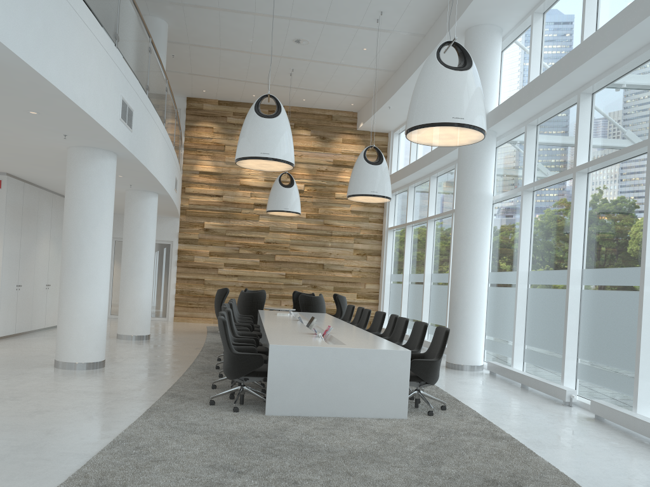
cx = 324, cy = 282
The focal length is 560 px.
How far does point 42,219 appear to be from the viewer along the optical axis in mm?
12010

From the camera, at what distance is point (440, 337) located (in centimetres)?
651

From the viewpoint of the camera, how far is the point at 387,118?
52.2ft

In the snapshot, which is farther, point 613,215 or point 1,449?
point 613,215

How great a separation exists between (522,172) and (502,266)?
172 centimetres

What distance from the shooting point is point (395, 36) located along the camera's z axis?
11888mm

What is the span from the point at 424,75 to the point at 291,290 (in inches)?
454

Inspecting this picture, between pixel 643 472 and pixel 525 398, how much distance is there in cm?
299

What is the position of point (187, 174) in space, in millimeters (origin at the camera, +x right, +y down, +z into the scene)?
(-4095, -3214, 16773)

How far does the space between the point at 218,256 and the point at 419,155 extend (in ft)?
21.6

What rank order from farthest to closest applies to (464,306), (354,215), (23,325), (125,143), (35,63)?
(354,215), (23,325), (464,306), (125,143), (35,63)

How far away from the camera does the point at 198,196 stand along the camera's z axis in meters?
16.8

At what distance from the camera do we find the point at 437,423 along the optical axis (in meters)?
5.84

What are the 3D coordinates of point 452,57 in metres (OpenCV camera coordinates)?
(2.59, -4.59, 11.46)

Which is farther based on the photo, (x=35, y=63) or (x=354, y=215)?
(x=354, y=215)

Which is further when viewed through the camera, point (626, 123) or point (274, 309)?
point (274, 309)

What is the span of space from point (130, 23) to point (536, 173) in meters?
6.57

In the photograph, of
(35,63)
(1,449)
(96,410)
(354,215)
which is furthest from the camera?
(354,215)

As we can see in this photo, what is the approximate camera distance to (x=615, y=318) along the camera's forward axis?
689 centimetres

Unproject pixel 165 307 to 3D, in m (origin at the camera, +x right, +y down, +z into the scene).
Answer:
(-4.77, 0.74, 16.84)

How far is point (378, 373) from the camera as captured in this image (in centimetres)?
592

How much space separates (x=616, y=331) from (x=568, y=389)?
99cm

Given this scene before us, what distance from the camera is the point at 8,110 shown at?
243 inches
